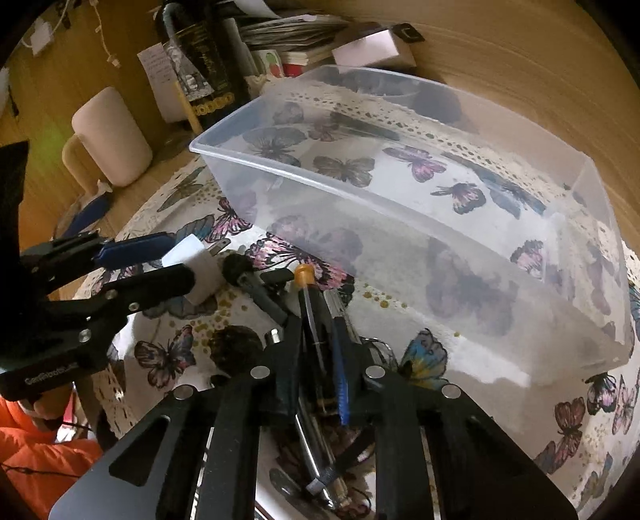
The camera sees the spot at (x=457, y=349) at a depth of 11.6 centimeters.
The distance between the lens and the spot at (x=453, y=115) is 15.9 centimeters.
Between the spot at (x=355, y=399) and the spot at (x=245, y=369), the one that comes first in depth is the spot at (x=355, y=399).
